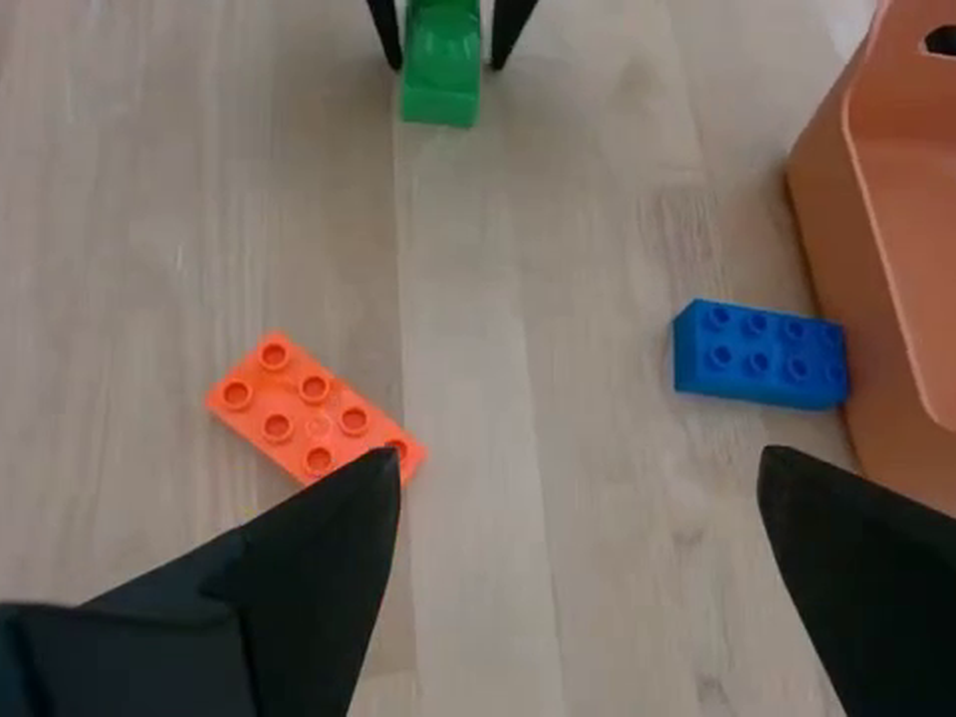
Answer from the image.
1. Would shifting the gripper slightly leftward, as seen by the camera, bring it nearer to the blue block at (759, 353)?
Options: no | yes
no
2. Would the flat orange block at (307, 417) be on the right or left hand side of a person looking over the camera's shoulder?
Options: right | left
left
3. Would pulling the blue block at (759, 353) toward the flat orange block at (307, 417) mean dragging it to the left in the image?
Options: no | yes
yes
